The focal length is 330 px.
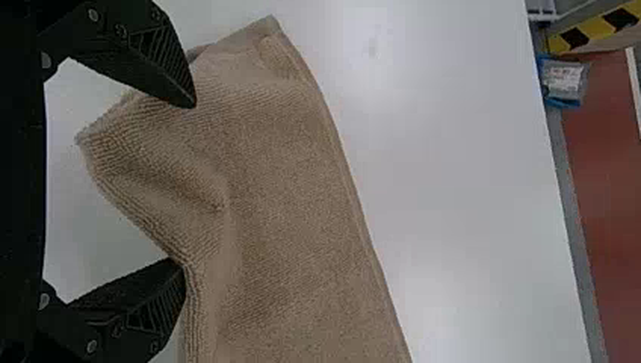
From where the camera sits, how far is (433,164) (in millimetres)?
323

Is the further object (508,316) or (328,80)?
(508,316)

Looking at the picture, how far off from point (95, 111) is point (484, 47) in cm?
37.9

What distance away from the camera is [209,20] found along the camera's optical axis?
0.24m

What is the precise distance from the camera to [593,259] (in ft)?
6.13

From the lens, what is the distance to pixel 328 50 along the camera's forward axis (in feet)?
0.93

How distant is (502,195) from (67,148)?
39.6 cm

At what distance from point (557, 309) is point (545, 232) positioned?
9.4cm

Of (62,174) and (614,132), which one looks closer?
(62,174)

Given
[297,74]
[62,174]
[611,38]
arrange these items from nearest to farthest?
[62,174]
[297,74]
[611,38]

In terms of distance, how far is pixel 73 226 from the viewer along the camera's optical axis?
0.669 feet

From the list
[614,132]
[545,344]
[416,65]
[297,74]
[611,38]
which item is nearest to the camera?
[297,74]

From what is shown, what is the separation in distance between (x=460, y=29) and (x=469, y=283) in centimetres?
26.9

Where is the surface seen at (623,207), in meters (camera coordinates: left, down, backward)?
(-1.909, 0.176, -2.043)

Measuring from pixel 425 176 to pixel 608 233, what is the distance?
91.78 inches

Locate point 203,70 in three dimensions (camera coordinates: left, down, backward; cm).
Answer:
(7.8, -7.3, -21.7)

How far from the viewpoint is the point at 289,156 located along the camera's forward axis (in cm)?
24.5

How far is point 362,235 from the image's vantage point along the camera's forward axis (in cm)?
27.5

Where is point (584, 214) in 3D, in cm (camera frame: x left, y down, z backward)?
(-151.3, 19.5, -185.9)

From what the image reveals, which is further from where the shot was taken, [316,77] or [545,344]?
[545,344]

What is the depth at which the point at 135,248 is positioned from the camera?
215 millimetres

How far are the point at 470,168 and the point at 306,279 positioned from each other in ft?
0.70

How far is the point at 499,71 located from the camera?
14.67 inches
